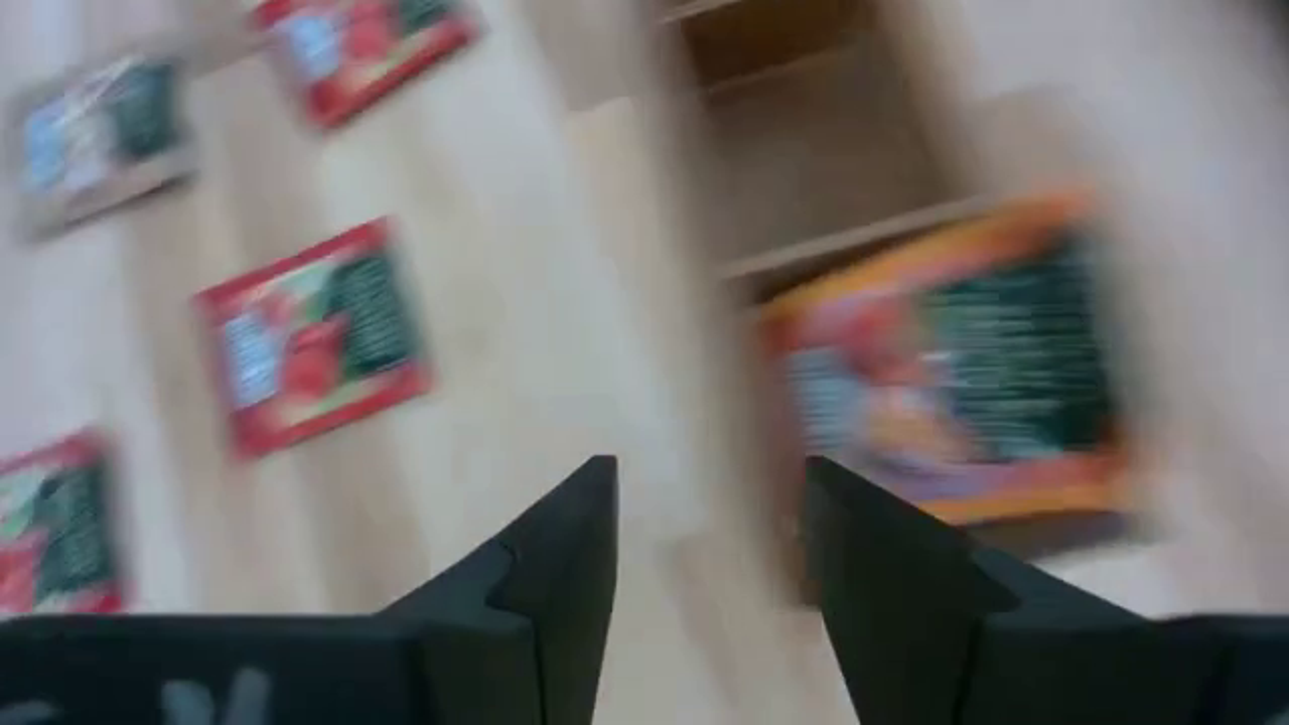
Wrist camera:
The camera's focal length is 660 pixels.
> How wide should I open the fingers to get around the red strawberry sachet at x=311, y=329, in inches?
About 2.9in, judging by the image.
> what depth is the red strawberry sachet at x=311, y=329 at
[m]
About 0.227m.
